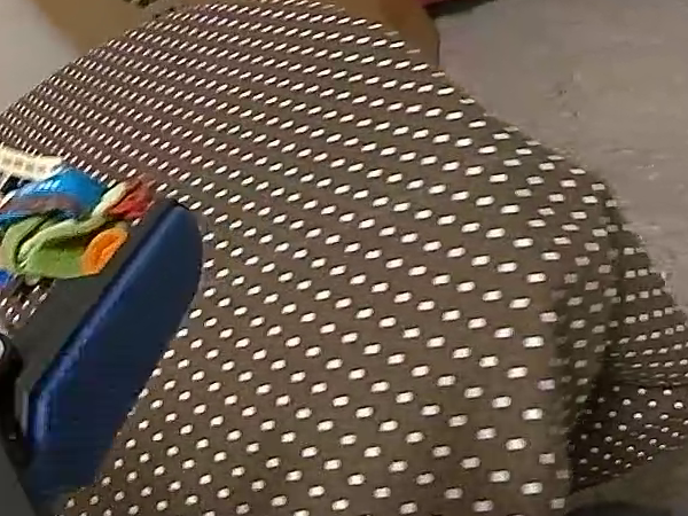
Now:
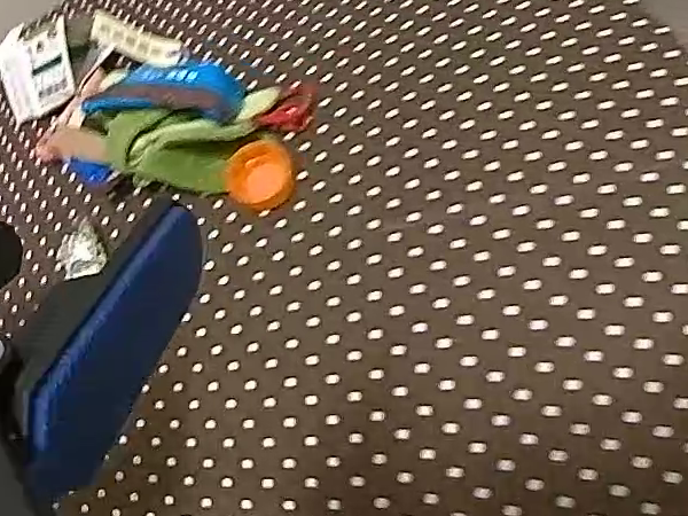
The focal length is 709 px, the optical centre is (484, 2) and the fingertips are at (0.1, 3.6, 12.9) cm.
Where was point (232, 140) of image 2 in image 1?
[88, 233]
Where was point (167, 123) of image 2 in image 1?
[43, 227]
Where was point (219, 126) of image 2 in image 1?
[77, 223]
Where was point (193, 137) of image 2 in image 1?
[60, 235]
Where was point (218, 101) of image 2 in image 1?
[72, 202]
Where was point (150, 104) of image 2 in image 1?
[29, 214]
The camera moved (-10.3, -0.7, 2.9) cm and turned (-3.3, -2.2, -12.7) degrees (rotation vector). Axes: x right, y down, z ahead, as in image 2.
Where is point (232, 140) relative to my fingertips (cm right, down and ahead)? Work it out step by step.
In image 1: (88, 233)
Lens distortion: too large to triangulate
Depth by eye ≈ 31.5 cm
Right of the camera ≈ -11.9 cm
Down from the camera ≈ 6.5 cm
From the fingertips = (right, down, depth) - fingertips = (-11.9, 6.5, 31.5) - (0.1, 3.6, 12.9) = (-12.0, 2.9, 18.6) cm
Between the fingers? no
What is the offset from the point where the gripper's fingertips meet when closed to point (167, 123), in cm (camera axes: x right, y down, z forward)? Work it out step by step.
In image 1: (43, 227)
Lens distortion: too large to triangulate
Depth by eye ≈ 31.6 cm
Right of the camera ≈ -15.4 cm
Down from the camera ≈ 5.9 cm
From the fingertips = (right, down, depth) - fingertips = (-15.4, 5.9, 31.6) - (0.1, 3.6, 12.9) = (-15.5, 2.3, 18.7) cm
Between the fingers? no
